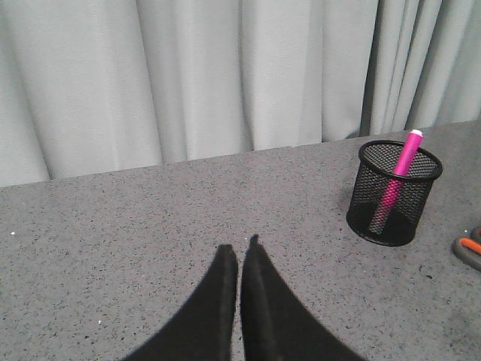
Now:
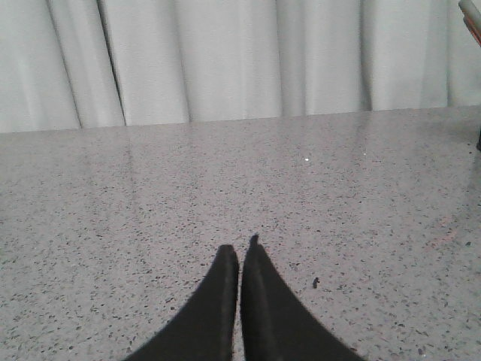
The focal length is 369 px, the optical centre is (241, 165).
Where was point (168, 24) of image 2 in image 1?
[3, 68]
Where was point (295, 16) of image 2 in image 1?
[168, 56]
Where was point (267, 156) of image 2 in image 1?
[143, 248]
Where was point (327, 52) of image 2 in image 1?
[206, 97]
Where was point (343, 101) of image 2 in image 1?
[225, 142]
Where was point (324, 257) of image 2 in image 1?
out of view
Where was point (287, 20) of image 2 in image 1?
[159, 60]
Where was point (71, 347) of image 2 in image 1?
out of view
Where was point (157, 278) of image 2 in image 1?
out of view
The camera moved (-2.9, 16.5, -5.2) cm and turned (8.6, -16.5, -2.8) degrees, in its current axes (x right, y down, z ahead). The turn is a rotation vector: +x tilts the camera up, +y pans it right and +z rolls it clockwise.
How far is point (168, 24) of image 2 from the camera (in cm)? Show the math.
Same point in image 1: (3, 68)
Lens distortion: small
Without the rotation = (3, 68) rotated by (-8.6, 16.5, 2.8) degrees = (140, 126)
Disparity in y = 126 − 24 = 102 px
Pixels from centre = 126 − 165 = -39 px
Depth = (focal length × move down − pixels from centre × move ahead) ÷ disparity = (369 × 16.5 − (-39) × (-5.2)) ÷ 102 = (6088.5 − 202.8) ÷ 102 = 5885.7 ÷ 102 = 57.7 cm
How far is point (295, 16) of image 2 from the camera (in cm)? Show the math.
Same point in image 1: (168, 56)
Lens distortion: small
Without the rotation = (168, 56) rotated by (-8.6, 16.5, 2.8) degrees = (280, 115)
Disparity in y = 115 − 16 = 99 px
Pixels from centre = 115 − 165 = -50 px
Depth = (focal length × move down − pixels from centre × move ahead) ÷ disparity = (369 × 16.5 − (-50) × (-5.2)) ÷ 99 = (6088.5 − 260) ÷ 99 = 5828.5 ÷ 99 = 58.9 cm
